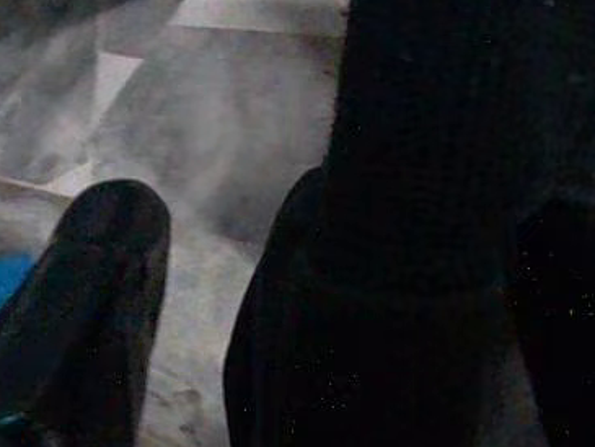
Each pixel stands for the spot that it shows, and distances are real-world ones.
Can you measure pixel <465, 56> to pixel <207, 30>? Answer: Around 94.9 centimeters, point to point.
Compute the depth of pixel <243, 13> in camera coordinates. Answer: I'd estimate 93.7 centimeters.
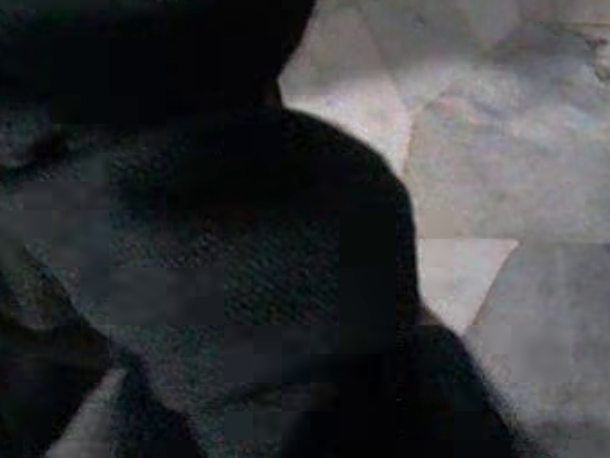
Can you measure pixel <250, 413> to pixel <307, 412>? Answer: Around 0.5 centimeters, point to point.
Compute the depth of pixel <217, 331> in camera coordinates. Answer: I'd estimate 6.0 centimeters.
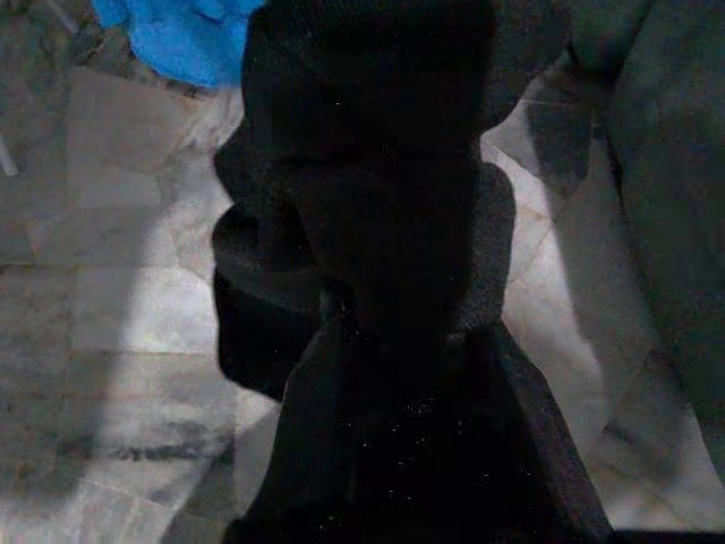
Can you measure pixel <84, 187> to pixel <587, 101>? Answer: Around 102.4 centimeters, point to point.
Compute the depth of pixel <316, 205> in camera coordinates. Answer: I'd estimate 7.0 centimeters.
